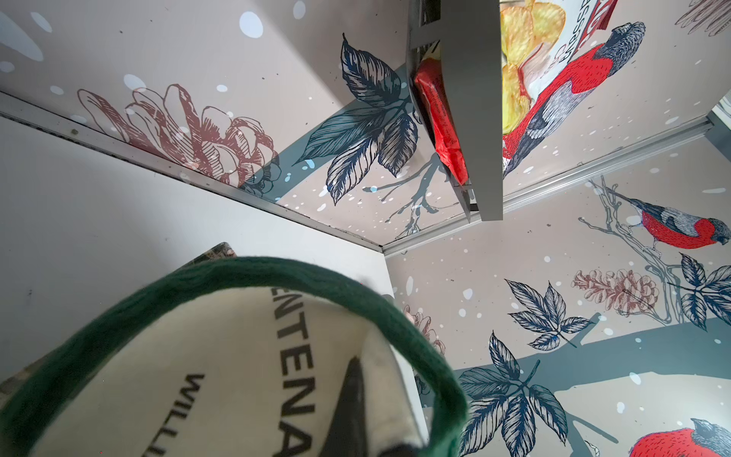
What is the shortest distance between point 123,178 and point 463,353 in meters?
0.91

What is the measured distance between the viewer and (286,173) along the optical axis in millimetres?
478

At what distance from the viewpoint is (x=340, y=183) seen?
1.844ft

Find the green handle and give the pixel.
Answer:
[276,272]

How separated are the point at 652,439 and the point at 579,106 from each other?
28.89 inches

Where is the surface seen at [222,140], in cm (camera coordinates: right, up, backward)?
(-20.6, 11.3, -37.4)

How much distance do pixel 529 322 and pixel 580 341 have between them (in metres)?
0.12

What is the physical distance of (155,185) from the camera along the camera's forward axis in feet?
1.05

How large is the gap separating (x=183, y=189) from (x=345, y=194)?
1.067 ft

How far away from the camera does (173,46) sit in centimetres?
25.9

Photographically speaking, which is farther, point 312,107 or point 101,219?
point 312,107

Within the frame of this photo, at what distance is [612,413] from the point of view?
63.4cm

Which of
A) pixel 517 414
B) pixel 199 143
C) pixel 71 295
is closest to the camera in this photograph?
pixel 71 295

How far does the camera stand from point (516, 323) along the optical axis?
77.0 cm

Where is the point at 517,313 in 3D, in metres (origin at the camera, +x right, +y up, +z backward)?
(0.462, -0.255, -0.775)

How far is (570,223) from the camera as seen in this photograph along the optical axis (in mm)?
757

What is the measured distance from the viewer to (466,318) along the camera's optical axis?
0.84 meters

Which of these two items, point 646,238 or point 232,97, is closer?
point 232,97
